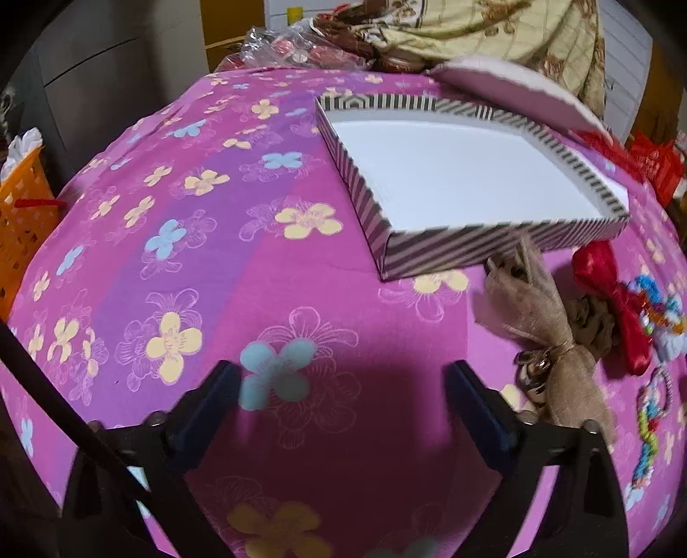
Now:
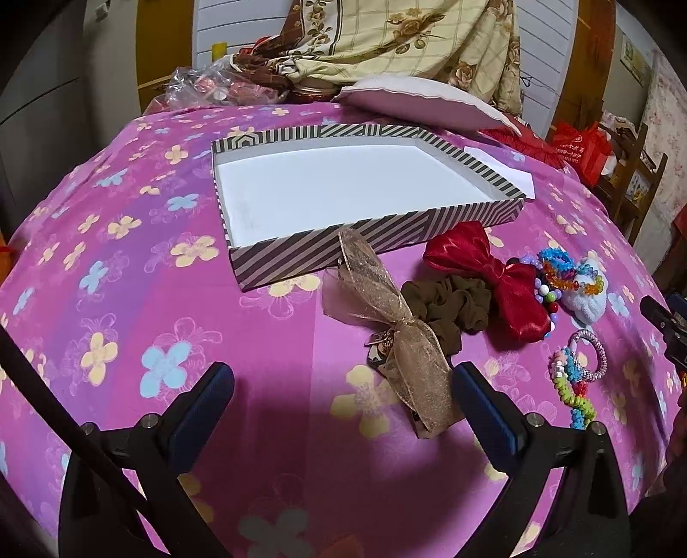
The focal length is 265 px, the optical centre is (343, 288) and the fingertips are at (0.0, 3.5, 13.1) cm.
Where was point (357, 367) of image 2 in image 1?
[506, 387]
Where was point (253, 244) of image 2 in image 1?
[422, 231]
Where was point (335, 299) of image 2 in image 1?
[486, 305]
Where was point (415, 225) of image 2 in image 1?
[557, 235]
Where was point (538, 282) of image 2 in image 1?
[642, 313]
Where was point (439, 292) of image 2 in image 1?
[580, 313]
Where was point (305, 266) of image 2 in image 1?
[457, 261]
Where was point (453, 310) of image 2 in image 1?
[592, 334]
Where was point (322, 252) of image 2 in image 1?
[480, 249]
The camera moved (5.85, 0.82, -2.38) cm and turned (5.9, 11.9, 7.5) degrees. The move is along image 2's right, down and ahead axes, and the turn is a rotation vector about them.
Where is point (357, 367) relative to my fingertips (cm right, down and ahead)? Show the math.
In image 1: (506, 387)
Lens distortion: too large to triangulate
Depth ≈ 14.3 cm
Right of the camera = (x − centre x) × depth / focal length = (357 − 343) × 14.3 / 265 = 0.8 cm
Down from the camera = (y − centre y) × depth / focal length = (367 − 288) × 14.3 / 265 = 4.3 cm
Offset = (right, down, depth) − fingertips = (0.8, 4.3, 14.3) − (0.0, 3.5, 13.1) = (0.8, 0.8, 1.2) cm
Would closing now pinch that exact spot? maybe
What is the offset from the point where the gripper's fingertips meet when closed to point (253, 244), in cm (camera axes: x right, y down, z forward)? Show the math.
In image 1: (422, 231)
Lens distortion: small
Corrected for the turn = (422, 231) rotated by (-5.9, -11.9, -7.5) degrees = (358, 255)
Parallax in x = 358 − 253 = 105 px
Pixels from centre = 358 − 343 = 15 px
Depth = (focal length × move right − pixels from centre × move ahead) / parallax = (265 × 5.85 − 15 × (-2.38)) / 105 = (1550.25 − (-35.7)) / 105 = 1585.95 / 105 = 15.1 cm
Right of the camera ≈ -5.4 cm
Down from the camera ≈ -2.6 cm
Offset = (right, down, depth) − fingertips = (-5.4, -2.6, 15.1) − (0.0, 3.5, 13.1) = (-5.4, -6.1, 2.0) cm
Would closing now pinch that exact spot? no
